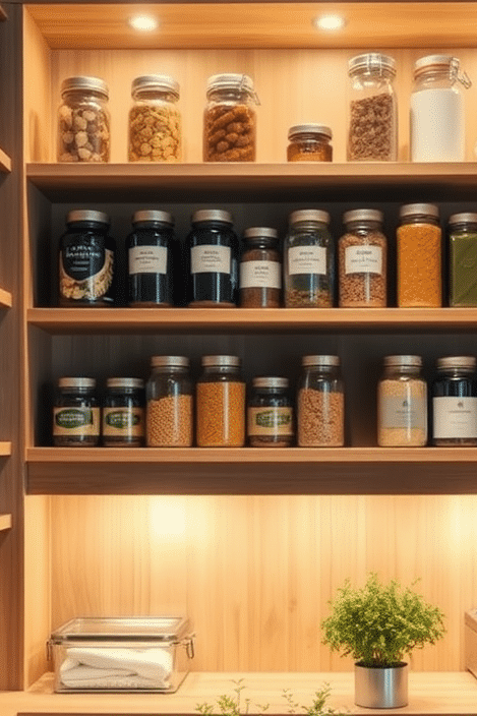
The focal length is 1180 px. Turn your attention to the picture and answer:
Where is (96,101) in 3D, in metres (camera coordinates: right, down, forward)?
(-0.35, -0.64, 3.05)

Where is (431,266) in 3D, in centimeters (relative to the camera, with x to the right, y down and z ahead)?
(48, -22, 292)

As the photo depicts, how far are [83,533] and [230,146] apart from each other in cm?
110

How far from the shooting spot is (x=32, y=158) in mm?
3048

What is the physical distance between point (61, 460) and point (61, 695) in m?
0.58

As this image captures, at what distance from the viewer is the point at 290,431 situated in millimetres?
2943

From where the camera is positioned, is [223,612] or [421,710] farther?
[223,612]

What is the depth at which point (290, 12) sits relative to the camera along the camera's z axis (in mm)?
2984

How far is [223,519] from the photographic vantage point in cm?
318

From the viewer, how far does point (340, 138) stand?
3204mm

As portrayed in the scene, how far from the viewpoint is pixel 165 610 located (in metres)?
3.16

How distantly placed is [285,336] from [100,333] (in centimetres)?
49

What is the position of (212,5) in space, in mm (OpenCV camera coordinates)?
(-62, -854, 2961)

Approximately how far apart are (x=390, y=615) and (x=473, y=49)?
156 cm

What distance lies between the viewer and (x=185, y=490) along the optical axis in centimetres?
298

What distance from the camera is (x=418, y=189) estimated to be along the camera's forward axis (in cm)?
307

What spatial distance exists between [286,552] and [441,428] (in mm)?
568

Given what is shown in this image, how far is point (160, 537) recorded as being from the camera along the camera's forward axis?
125 inches

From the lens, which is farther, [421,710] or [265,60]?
[265,60]

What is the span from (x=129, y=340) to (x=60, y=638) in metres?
0.81
